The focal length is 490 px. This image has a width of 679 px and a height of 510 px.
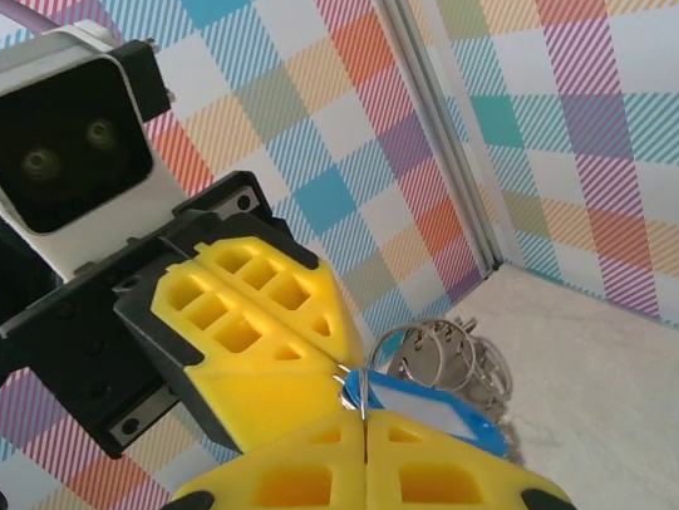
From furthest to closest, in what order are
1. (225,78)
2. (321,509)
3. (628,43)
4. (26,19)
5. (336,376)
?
(225,78), (628,43), (26,19), (336,376), (321,509)

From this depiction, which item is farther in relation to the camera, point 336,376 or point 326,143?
point 326,143

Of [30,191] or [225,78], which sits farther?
[225,78]

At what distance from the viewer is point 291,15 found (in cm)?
70.9

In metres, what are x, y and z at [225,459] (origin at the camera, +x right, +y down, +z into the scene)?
(-0.196, 0.350, 0.853)

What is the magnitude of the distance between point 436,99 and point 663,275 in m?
0.437

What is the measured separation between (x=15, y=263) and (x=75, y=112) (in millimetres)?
141

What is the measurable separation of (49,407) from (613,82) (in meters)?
0.839

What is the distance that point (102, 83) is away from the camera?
0.134 meters

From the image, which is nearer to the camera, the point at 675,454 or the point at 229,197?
the point at 229,197

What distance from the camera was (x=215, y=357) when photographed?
0.126 meters

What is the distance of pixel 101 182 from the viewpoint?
0.484 ft

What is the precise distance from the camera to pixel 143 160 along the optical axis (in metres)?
0.156

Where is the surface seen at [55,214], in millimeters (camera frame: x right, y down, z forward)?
(-81, -12, 142)

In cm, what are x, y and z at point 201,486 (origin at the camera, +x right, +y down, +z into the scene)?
(-1.8, 3.1, 6.6)

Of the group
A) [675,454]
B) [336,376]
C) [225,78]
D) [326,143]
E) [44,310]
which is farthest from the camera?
[326,143]

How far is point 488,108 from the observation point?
747mm

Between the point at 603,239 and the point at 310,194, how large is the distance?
0.448 meters

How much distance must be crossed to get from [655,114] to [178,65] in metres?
0.588

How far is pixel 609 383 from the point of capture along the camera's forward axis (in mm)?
646

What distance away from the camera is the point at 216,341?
5.13 inches

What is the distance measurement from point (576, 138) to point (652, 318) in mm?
291

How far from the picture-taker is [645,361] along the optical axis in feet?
2.123
